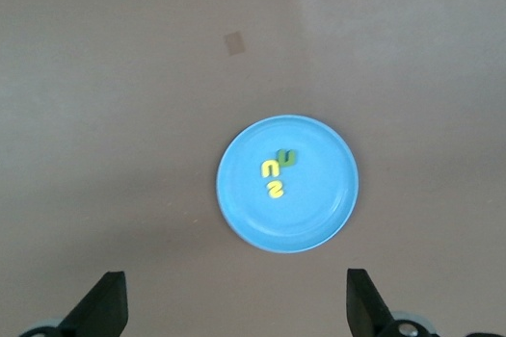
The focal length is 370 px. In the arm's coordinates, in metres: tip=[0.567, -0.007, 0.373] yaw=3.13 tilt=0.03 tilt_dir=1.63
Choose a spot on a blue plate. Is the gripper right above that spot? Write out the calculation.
Blue plate: pixel (288, 171)
Going straight down, the gripper lands at: (254, 149)
Error right in the picture ≈ 0.048 m
Error up in the picture ≈ -0.033 m
Picture right, in the arm's axes = (cos(yaw), sin(yaw)) = (cos(3.13), sin(3.13)) = (-1.000, 0.012)
Picture up, in the arm's axes = (-sin(yaw), cos(yaw)) = (-0.012, -1.000)
Move = error right × picture right + error up × picture up = 0.048 × (-1.000, 0.012) + (-0.033) × (-0.012, -1.000) = (-0.048, 0.034) m
New position = tip + move = (0.567, -0.007) + (-0.048, 0.034) = (0.519, 0.027) m
Distance to move = √((-0.048)² + 0.034²) = 0.059 m
Lined up (within 0.02 m)? 0.059 ≥ 0.02, so no
